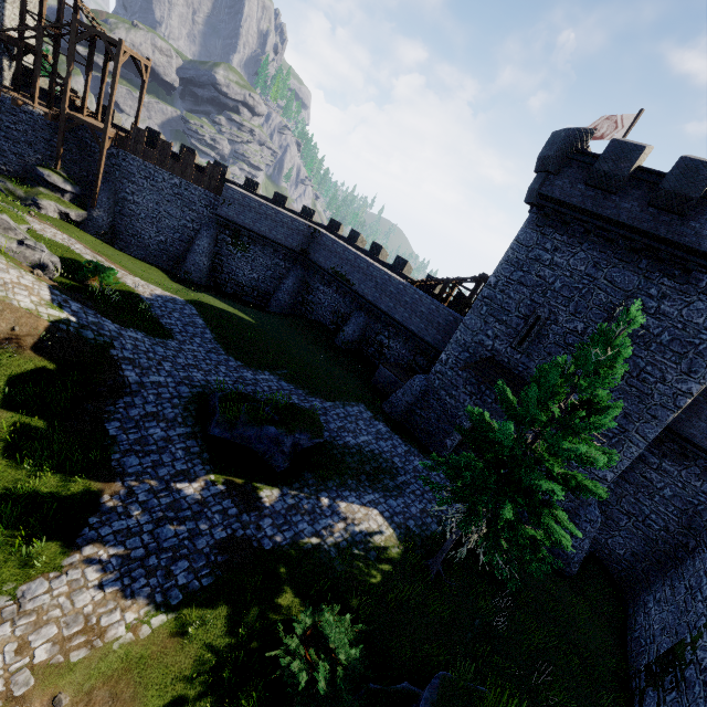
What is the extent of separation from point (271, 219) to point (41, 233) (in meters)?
15.4

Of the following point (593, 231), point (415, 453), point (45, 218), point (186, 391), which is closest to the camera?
point (186, 391)

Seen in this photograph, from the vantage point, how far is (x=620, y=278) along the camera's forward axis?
50.7ft

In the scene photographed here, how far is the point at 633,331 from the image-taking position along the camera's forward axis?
1521 cm

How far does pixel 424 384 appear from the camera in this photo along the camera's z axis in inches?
833

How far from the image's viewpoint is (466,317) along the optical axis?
1970 centimetres

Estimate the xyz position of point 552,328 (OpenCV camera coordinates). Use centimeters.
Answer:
(963, -120, 1708)

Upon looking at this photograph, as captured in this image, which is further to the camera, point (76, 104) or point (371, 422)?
point (76, 104)

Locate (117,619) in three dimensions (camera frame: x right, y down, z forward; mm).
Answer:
(-5259, 5924, 7883)

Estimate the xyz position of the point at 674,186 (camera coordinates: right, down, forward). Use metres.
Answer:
(12.31, -6.42, 13.55)

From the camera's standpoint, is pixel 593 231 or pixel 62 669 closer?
pixel 62 669

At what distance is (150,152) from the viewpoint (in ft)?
93.1

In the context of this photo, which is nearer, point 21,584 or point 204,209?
point 21,584

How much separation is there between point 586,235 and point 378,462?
1428 cm

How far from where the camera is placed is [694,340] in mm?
14055

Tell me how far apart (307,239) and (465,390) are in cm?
1949

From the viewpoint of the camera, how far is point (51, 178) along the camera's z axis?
27.1 meters

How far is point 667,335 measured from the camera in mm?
14539

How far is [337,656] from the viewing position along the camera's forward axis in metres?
8.09

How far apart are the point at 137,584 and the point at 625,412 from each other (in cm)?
1870

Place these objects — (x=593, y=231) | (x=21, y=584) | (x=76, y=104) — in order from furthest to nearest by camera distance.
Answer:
1. (x=76, y=104)
2. (x=593, y=231)
3. (x=21, y=584)

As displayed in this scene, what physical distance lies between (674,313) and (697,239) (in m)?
2.87

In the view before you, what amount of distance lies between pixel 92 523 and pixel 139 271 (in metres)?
22.4
